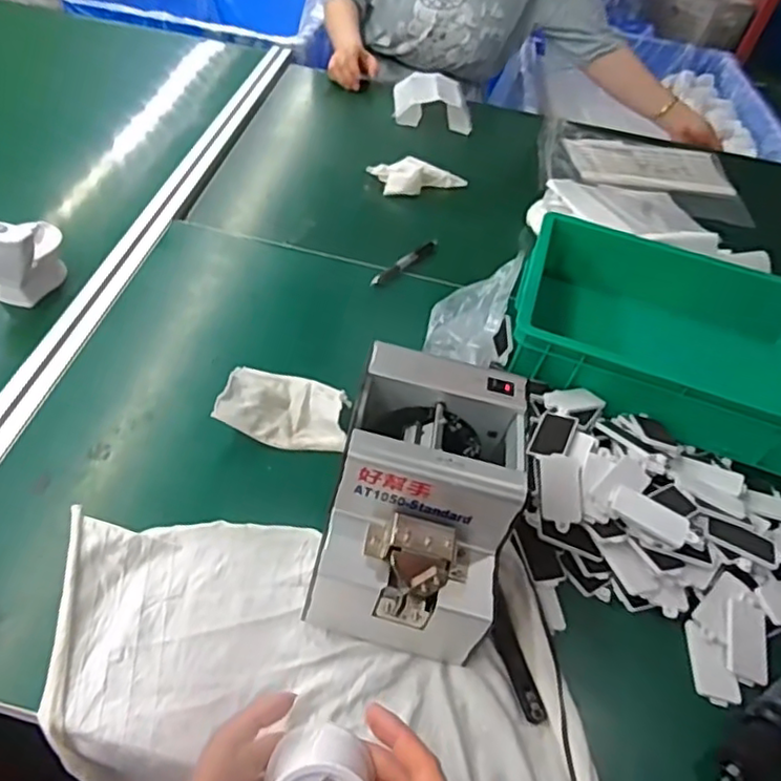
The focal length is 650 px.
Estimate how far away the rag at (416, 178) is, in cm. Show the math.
Edges: (366, 169), (467, 185)
Actual size ≈ 15.2 cm
Apparent size = √((467 - 366)² + (185 - 169)²) = 102 px
Depth = focal length · actual size / apparent size = 650 · 15.2 / 102 = 96.9 cm
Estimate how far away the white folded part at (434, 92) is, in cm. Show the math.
Edges: (393, 111), (469, 111)
Actual size ≈ 13.4 cm
Apparent size = 469 - 393 = 76 px
Depth = focal length · actual size / apparent size = 650 · 13.4 / 76 = 114.6 cm
